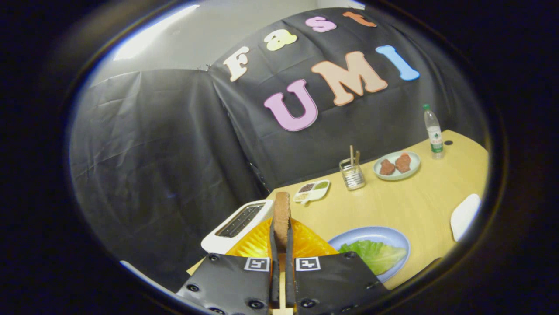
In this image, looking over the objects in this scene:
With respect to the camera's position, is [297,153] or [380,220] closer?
[380,220]

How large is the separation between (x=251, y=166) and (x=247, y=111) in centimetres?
46.2

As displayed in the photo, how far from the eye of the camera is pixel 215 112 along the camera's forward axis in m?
0.895

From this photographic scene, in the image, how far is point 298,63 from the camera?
2.276ft

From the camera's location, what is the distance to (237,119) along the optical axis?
96.7 cm

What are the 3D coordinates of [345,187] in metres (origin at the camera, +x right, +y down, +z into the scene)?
(0.255, 0.114, 0.539)

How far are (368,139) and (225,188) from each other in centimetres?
88.0

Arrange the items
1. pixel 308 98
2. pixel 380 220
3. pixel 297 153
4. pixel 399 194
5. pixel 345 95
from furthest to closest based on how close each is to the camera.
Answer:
pixel 297 153
pixel 308 98
pixel 345 95
pixel 399 194
pixel 380 220

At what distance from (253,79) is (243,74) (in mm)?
134

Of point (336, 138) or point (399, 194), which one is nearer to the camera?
point (399, 194)

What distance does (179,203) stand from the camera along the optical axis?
54.5 centimetres

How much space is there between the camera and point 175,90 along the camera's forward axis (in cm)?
66.8

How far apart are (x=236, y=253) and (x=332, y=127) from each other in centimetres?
83.5

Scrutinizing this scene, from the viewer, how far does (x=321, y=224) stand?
39.7 cm

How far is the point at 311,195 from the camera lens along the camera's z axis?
0.583m

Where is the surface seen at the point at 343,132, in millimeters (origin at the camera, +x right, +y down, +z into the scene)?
(352, -204, 762)

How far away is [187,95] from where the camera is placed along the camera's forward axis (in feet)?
2.453

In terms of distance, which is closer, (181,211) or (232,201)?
(181,211)

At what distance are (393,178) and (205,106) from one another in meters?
1.171

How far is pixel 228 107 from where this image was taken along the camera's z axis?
37.76 inches

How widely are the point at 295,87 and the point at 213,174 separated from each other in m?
0.766

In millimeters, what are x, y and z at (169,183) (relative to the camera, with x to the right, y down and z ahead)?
(-567, 119, 539)

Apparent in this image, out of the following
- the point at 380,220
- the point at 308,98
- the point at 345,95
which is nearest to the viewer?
the point at 380,220
